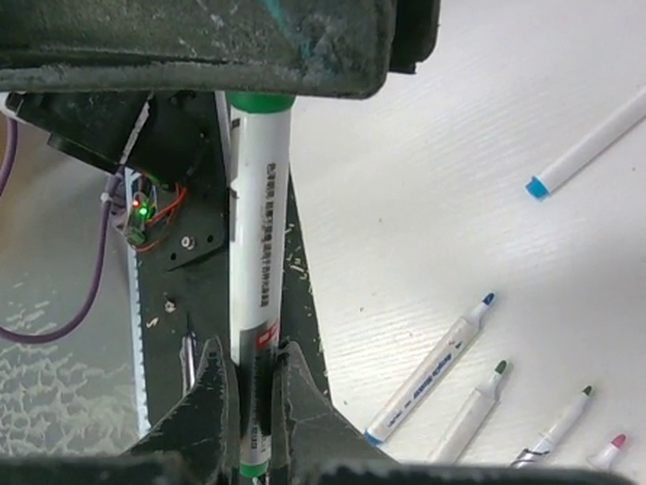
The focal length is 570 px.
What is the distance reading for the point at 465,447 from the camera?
0.31 meters

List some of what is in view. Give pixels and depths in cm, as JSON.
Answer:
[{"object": "marker", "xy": [256, 225], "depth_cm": 10.1}]

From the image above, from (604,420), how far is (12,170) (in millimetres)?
645

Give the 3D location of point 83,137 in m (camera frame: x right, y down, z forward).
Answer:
(-0.157, -0.069, 0.364)

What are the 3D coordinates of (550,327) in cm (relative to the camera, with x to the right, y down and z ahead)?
(11.8, 4.5, 30.4)

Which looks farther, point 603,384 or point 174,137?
point 174,137

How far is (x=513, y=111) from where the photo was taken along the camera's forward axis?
35.0 centimetres

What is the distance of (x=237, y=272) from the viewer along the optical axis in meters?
0.11

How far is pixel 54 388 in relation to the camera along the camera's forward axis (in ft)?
1.63

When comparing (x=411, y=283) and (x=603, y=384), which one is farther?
(x=411, y=283)

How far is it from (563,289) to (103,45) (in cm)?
27.8

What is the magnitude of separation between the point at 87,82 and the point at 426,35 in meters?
0.05

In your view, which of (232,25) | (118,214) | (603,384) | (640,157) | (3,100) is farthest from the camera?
(118,214)

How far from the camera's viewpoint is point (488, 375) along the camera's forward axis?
12.31 inches

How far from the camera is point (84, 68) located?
3.18 inches

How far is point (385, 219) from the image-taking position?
37.3cm

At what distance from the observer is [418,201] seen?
0.36 metres

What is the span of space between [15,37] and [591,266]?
288mm
